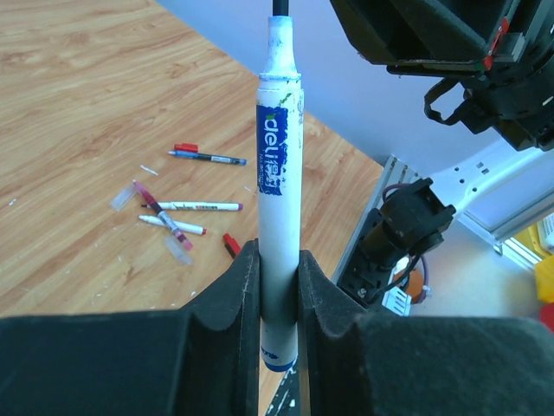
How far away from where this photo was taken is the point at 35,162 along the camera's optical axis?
1.312 feet

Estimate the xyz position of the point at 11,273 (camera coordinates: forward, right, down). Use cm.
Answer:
(32.3, -26.2, 6.0)

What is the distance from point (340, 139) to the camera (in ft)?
2.373

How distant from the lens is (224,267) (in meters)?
0.425

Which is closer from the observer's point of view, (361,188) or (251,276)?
(251,276)

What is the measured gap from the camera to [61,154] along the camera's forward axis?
42.0cm

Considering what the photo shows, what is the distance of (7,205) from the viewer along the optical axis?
1.172 feet

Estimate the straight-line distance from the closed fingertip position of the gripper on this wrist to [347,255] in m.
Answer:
0.394

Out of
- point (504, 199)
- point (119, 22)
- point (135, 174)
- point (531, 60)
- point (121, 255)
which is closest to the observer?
point (531, 60)

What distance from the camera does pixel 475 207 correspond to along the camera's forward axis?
73.5cm

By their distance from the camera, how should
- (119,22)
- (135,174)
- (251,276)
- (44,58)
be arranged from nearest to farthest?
(251,276) < (135,174) < (44,58) < (119,22)

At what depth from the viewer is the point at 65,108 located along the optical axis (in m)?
0.465

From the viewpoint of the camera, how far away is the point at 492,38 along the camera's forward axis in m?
0.128

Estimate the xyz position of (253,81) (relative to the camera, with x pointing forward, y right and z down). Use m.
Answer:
(0.712, -0.062, -0.273)

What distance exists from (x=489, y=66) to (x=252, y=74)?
655mm

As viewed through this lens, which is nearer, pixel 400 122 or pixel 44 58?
pixel 44 58

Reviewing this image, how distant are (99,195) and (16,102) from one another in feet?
0.581

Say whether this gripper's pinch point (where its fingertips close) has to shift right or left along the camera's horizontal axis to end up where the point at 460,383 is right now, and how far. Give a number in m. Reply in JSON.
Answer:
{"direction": "right", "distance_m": 0.017}

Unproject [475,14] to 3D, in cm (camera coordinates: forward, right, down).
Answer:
(13.1, 7.6, -7.7)

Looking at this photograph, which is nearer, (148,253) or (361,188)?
(148,253)

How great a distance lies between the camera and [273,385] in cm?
36.4

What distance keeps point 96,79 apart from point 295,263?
0.548 metres

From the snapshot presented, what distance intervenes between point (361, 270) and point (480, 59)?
0.404 m

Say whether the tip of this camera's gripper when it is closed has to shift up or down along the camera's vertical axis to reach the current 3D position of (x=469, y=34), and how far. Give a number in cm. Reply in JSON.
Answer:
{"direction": "up", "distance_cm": 8.2}

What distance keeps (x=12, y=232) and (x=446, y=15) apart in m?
0.415

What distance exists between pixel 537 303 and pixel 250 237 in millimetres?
612

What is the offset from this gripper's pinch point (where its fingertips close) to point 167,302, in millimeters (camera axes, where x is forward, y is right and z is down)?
(220, -125, 81)
